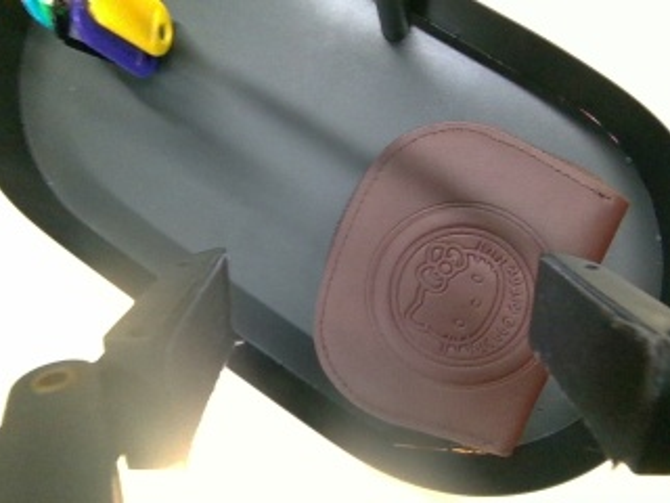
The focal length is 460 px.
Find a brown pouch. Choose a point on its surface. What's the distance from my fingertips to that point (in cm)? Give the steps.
Where the fingertips would meet: at (376, 277), depth: about 11.2 cm
Brown pouch: at (470, 204), depth: about 15.2 cm
Ahead = object depth - fingertip depth = 15.2 - 11.2 = 4.0 cm
Right of the fingertips: about 3.4 cm
Down from the fingertips: about -2.2 cm
Straight-line distance = sqrt(ahead^2 + right^2 + down^2) = sqrt(4.0^2 + 3.4^2 + (-2.2)^2) = 5.7 cm
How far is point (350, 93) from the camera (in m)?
0.18
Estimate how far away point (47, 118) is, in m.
0.20
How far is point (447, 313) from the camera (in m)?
0.15
